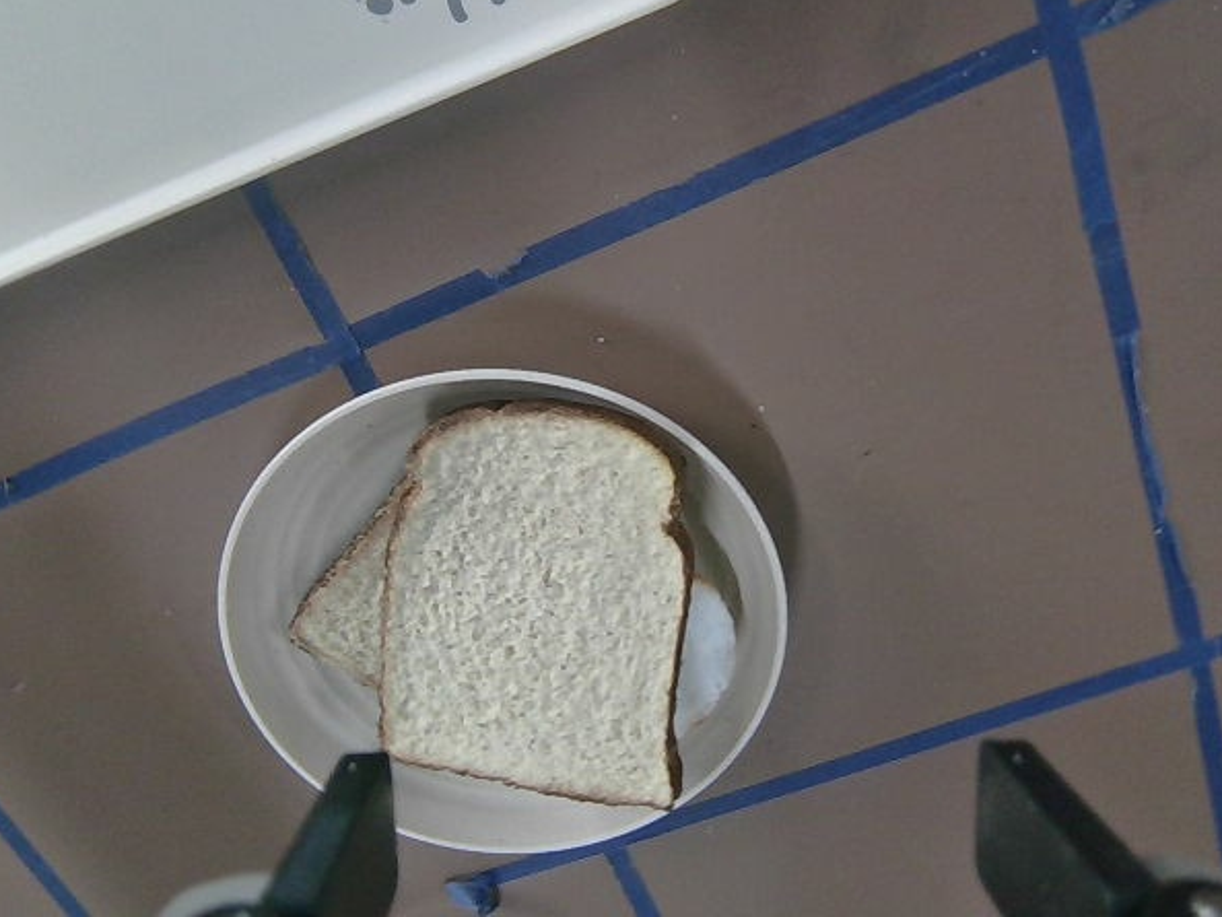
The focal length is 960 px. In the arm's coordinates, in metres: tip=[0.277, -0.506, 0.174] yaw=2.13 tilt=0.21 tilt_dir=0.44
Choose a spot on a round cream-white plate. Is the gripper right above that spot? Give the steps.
Round cream-white plate: pixel (273, 547)
Spot straight below the gripper: (656, 458)
Gap right in the image ~ -0.134 m
Gap up in the image ~ -0.039 m
Image right, in the arm's axes = (cos(yaw), sin(yaw)) = (cos(2.13), sin(2.13)) = (-0.531, 0.848)
Image up, in the arm's axes = (-sin(yaw), cos(yaw)) = (-0.848, -0.531)
Move = gap right * image right + gap up * image up = -0.134 * (-0.531, 0.848) + (-0.039) * (-0.848, -0.531) = (0.104, -0.093) m
Target = tip + move = (0.277, -0.506) + (0.104, -0.093) = (0.381, -0.599) m
Distance to move = sqrt(0.104**2 + (-0.093)**2) = 0.140 m
Lined up (within 0.02 m)? 0.140 >= 0.02, so no
